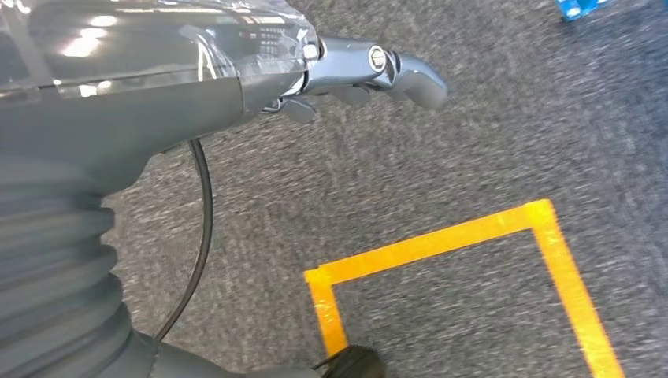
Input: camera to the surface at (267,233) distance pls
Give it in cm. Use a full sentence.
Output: The distance between the lens and the surface at (267,233) is 68.2 cm.
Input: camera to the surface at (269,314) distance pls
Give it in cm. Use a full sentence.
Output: The distance between the lens and the surface at (269,314) is 66.0 cm.
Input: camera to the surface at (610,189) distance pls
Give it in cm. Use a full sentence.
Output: The distance between the lens and the surface at (610,189) is 61.5 cm.
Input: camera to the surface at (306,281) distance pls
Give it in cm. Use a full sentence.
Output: The distance between the lens and the surface at (306,281) is 66.0 cm.
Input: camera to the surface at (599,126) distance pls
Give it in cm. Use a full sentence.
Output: The distance between the lens and the surface at (599,126) is 63.2 cm.
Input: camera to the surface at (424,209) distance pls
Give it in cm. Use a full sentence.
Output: The distance between the lens and the surface at (424,209) is 65.2 cm.
